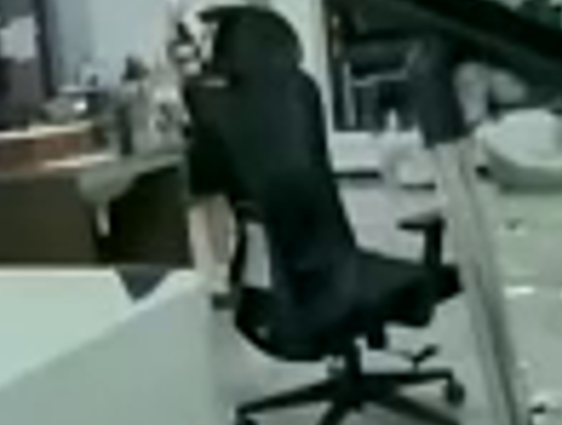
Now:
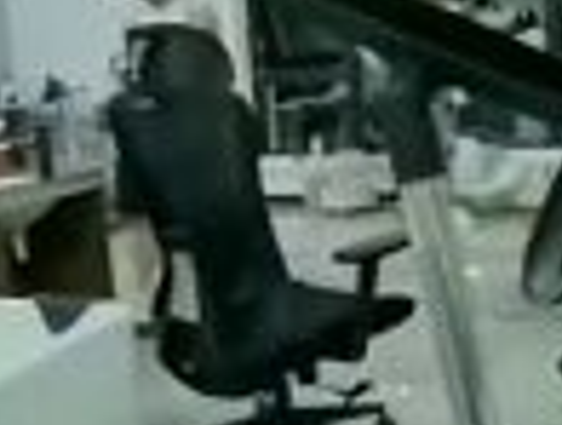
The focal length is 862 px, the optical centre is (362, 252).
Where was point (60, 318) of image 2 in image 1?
[140, 286]
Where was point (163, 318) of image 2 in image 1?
[238, 287]
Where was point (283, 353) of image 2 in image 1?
[353, 318]
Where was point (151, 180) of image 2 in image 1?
[226, 156]
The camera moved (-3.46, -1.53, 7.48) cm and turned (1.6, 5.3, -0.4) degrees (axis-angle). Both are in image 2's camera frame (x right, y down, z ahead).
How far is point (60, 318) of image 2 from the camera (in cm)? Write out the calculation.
Same point in image 1: (140, 286)
Lens distortion: too large to triangulate
Estimated depth ≈ 175.9 cm
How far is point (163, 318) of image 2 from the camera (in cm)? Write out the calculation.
Same point in image 1: (238, 287)
Lens distortion: small
Without the rotation = (238, 287) rotated by (-1.6, -5.3, 0.4) degrees = (155, 311)
Disparity in x = 155 − 163 = -8 px, too small to triangulate
Estimated depth ≈ 202.3 cm
